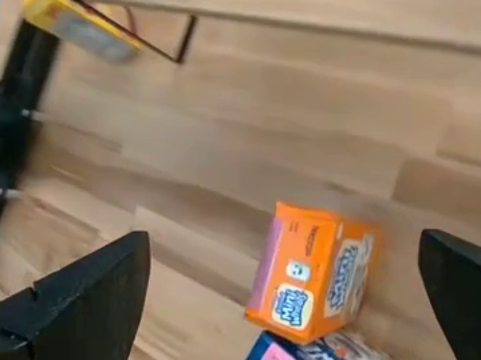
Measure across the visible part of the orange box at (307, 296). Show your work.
Physical span ~ 7.4 cm
Edges: (294, 342), (332, 213)
Span in the image = sqrt((332 - 294)**2 + (342 - 213)**2) = 134 px
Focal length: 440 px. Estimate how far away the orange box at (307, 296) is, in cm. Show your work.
Distance = focal length * physical span / span in the image = 440 * 7.4 / 134 = 24.3 cm
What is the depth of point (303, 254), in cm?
24.3
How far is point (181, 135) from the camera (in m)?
0.458
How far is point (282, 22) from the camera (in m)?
0.251
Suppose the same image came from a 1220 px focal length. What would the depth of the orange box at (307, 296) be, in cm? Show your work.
Distance = focal length * physical span / span in the image = 1220 * 7.4 / 134 = 67.4 cm
